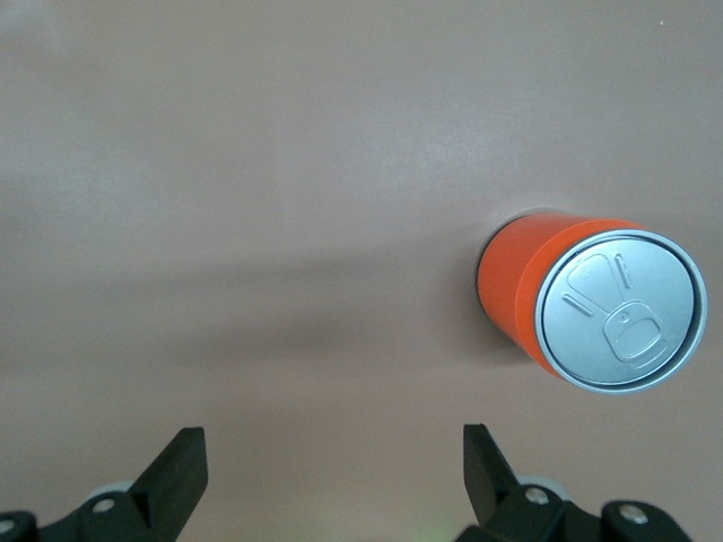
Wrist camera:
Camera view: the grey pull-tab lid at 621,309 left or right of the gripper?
Right

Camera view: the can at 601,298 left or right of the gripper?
Right

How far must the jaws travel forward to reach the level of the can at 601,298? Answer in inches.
10.1 inches

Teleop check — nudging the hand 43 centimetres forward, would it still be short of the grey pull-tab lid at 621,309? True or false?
False

